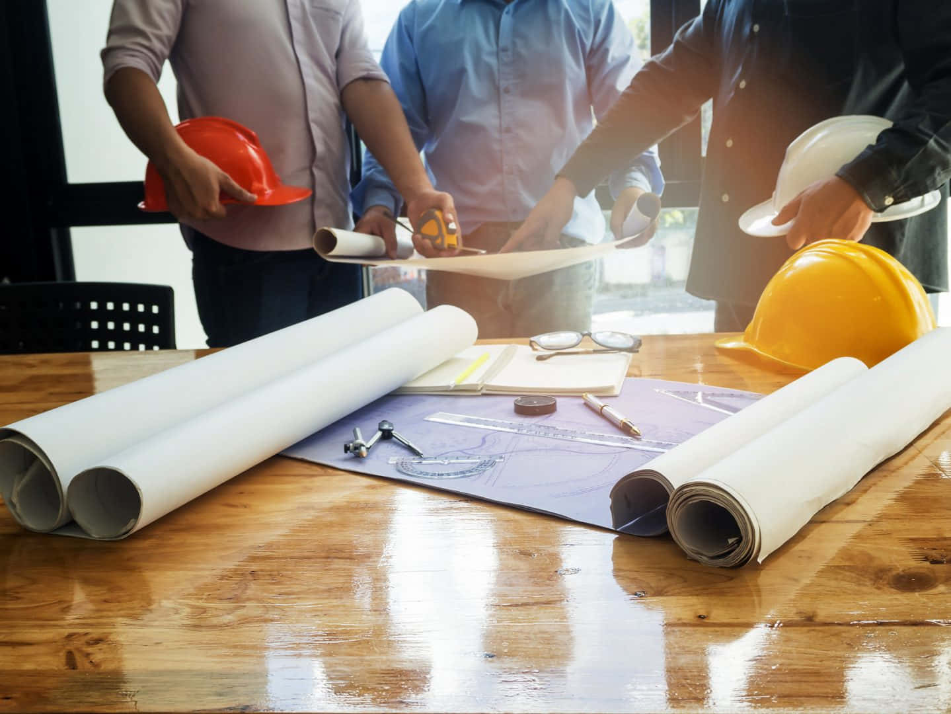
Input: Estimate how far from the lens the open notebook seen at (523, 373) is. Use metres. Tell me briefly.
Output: That's 1.38 m.
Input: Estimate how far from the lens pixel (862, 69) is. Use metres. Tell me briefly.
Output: That's 1.81 m.
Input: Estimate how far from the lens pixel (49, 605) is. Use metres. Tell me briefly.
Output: That's 0.90 m.
